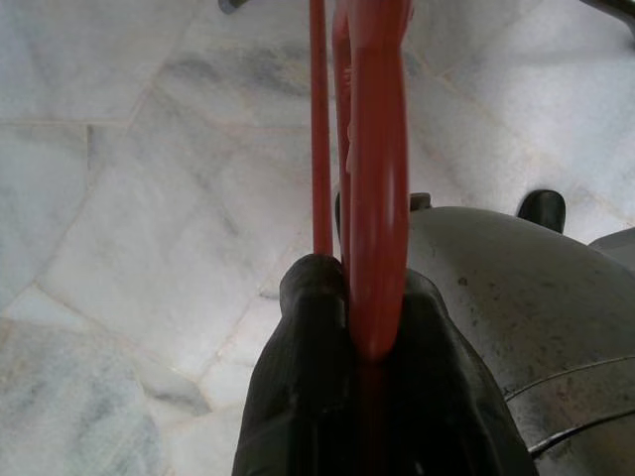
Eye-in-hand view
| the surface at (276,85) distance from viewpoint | 0.610 m. |
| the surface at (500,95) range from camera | 0.590 m. |
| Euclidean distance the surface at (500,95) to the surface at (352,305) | 0.623 m. |
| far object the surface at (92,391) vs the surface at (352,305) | The surface at (92,391). |
